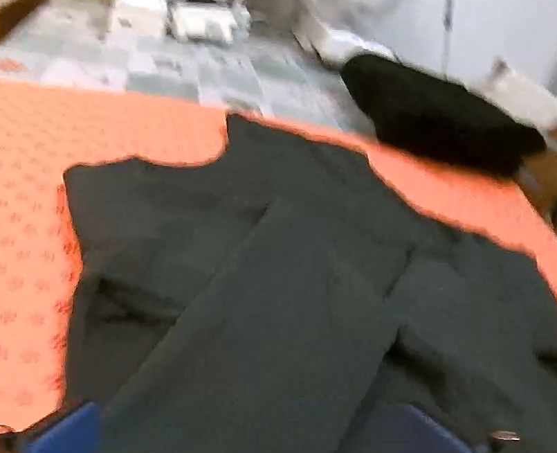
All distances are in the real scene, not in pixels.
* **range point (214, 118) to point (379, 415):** 41cm.
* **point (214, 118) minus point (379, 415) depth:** 31cm.
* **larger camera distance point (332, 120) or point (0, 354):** Point (332, 120).
